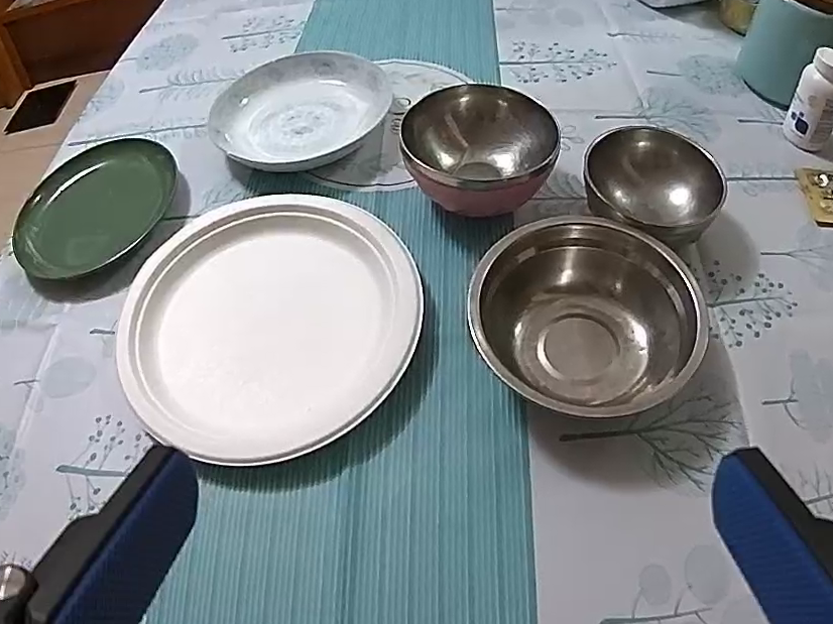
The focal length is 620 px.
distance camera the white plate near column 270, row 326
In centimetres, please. 42.1
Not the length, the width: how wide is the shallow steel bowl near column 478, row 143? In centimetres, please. 11.7
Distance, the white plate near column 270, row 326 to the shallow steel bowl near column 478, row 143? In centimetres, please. 21.5
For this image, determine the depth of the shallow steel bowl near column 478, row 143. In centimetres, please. 48.6
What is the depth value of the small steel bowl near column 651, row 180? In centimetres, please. 46.1
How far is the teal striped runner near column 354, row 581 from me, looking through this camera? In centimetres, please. 31.4
